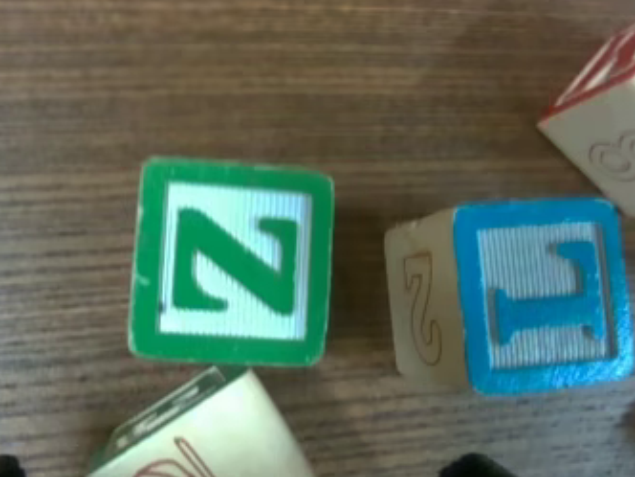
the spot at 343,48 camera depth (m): 0.138
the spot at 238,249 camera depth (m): 0.096
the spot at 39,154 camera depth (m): 0.120
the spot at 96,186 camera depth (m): 0.122
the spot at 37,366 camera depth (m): 0.115
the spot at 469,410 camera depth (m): 0.136
